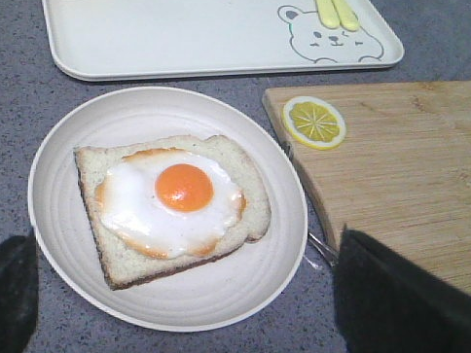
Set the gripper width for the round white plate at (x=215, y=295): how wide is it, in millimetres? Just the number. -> 196
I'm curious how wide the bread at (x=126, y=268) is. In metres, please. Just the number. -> 0.136
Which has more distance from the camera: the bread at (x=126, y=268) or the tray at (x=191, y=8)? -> tray
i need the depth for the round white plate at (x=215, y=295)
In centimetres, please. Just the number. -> 32.2
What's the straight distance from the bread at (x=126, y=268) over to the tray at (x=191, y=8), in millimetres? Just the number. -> 312
